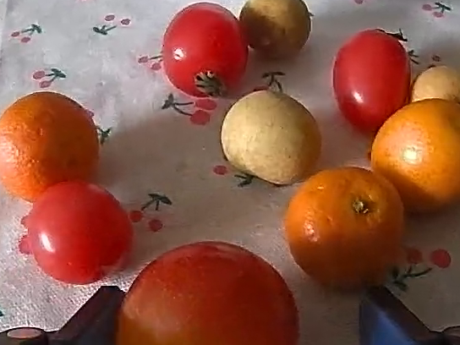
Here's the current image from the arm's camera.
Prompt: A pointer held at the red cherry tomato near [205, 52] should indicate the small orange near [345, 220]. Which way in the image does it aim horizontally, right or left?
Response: Right

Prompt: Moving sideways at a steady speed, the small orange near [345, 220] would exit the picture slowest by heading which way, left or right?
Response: Left

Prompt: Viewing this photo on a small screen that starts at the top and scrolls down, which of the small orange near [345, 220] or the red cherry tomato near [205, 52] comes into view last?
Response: The small orange

